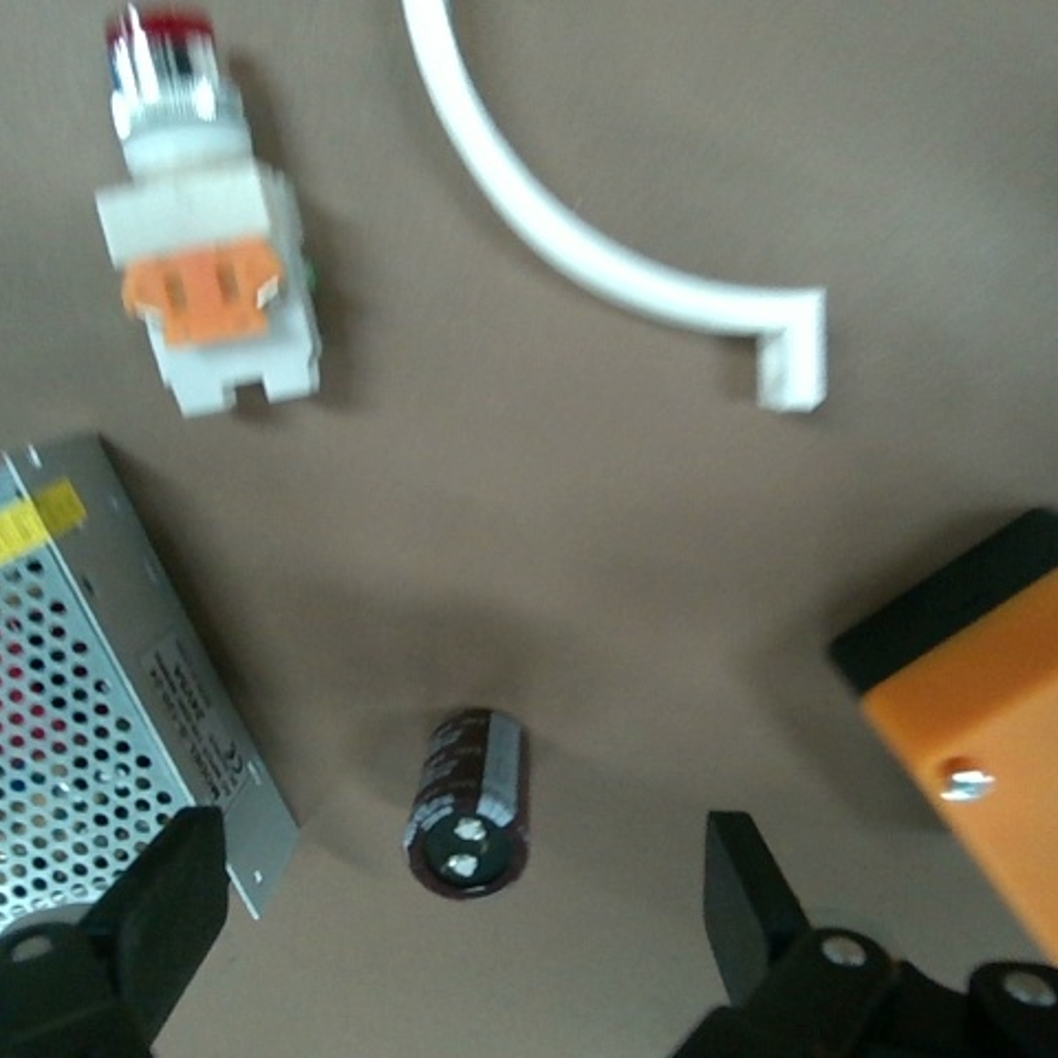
depth reading for the capacitor: 19.6 cm
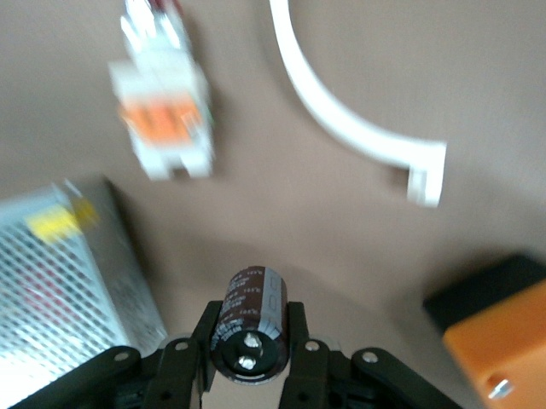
depth reading for the capacitor: 12.1 cm
